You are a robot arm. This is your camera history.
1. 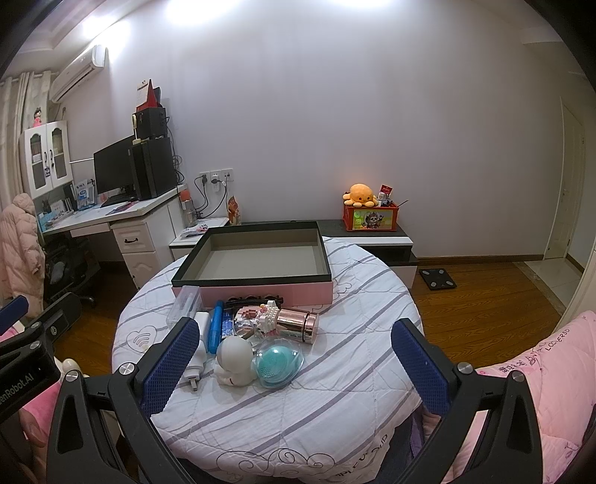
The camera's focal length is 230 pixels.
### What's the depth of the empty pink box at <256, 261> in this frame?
Relative to the camera, the empty pink box at <256, 261> sits at a depth of 0.52 m.

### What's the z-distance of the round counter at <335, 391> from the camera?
The round counter at <335, 391> sits 0.24 m from the camera.

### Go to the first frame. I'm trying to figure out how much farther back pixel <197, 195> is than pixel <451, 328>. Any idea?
The difference in camera distance, pixel <197, 195> minus pixel <451, 328>, is 0.42 m.

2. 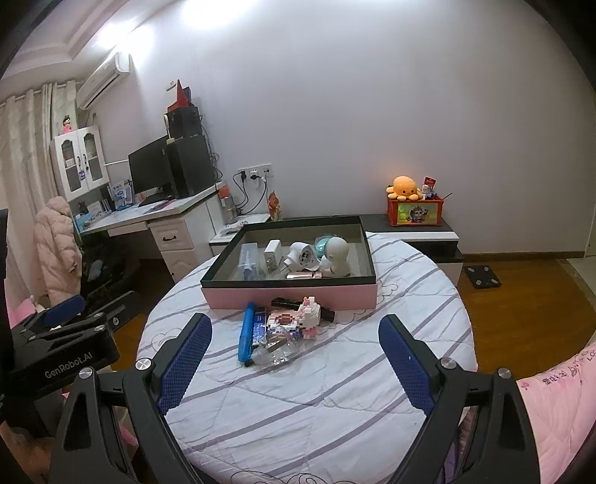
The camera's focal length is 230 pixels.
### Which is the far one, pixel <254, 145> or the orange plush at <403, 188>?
Between pixel <254, 145> and the orange plush at <403, 188>, the one lying at greater depth is pixel <254, 145>.

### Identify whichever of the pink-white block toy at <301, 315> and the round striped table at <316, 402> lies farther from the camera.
Comparing how far the pink-white block toy at <301, 315> and the round striped table at <316, 402> are from the camera, the farther is the pink-white block toy.

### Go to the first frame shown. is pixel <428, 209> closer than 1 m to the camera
Nope

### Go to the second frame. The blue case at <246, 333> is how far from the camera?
The camera is separated from the blue case at <246, 333> by 0.30 m.

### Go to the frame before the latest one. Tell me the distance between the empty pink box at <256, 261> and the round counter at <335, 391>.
As the crow flies, the empty pink box at <256, 261> to the round counter at <335, 391> is 0.34 m.

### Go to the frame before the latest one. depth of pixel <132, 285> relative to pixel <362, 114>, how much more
Seen from the camera, pixel <132, 285> lies further off than pixel <362, 114> by about 0.43 m.

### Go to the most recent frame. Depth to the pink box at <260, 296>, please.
The depth at the pink box at <260, 296> is 0.35 m.

